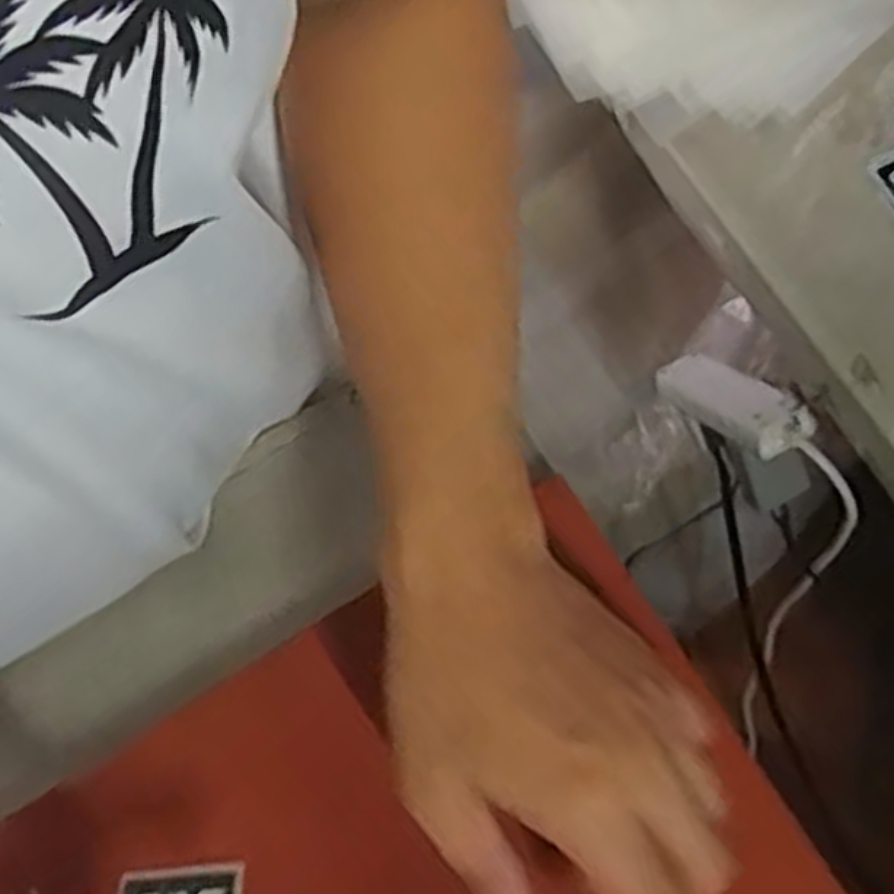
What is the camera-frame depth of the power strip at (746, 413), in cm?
68.3
